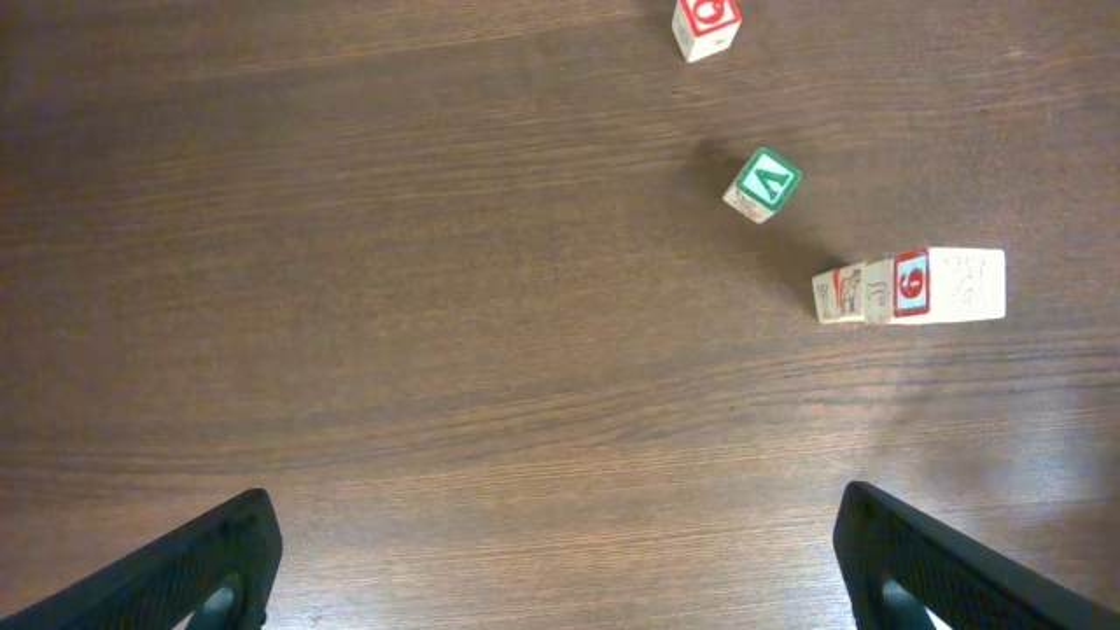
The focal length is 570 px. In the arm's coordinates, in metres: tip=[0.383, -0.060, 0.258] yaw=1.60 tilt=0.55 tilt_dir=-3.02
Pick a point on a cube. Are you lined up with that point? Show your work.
Cube: pixel (702, 34)
Spot straight below the gripper: (584, 407)
Offset right in the picture ≈ 0.071 m
Offset up in the picture ≈ 0.226 m
Picture right, in the arm's axes = (cos(yaw), sin(yaw)) = (cos(1.60), sin(1.60)) = (-0.029, 1.000)
Picture up, in the arm's axes = (-sin(yaw), cos(yaw)) = (-1.000, -0.029)
Move = offset right × picture right + offset up × picture up = 0.071 × (-0.029, 1.000) + 0.226 × (-1.000, -0.029) = (-0.228, 0.064) m
Target = tip + move = (0.383, -0.060) + (-0.228, 0.064) = (0.155, 0.004) m
Distance to move = √((-0.228)² + 0.064²) = 0.237 m
Lined up (within 0.02 m)? 0.237 ≥ 0.02, so no
